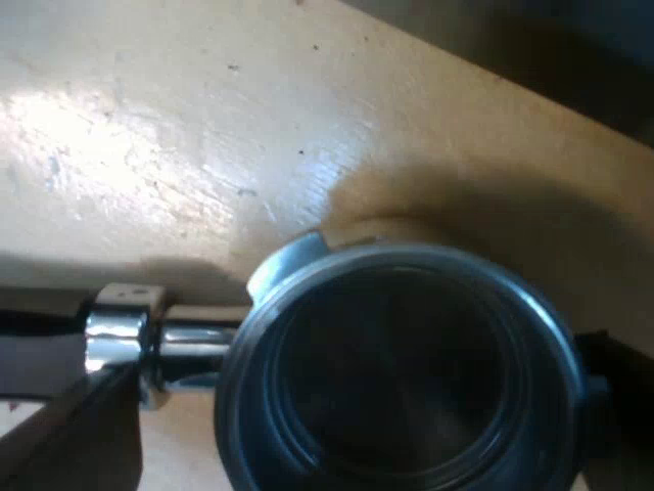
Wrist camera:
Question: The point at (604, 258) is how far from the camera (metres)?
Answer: 0.127 metres

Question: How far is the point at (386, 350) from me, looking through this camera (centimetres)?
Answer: 12.2 centimetres

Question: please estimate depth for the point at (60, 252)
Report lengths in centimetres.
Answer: 14.1 centimetres

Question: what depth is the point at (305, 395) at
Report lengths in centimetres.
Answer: 12.3 centimetres

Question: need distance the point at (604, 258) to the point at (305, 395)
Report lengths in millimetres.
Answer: 66 millimetres

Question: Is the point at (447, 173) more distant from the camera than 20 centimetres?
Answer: Nope

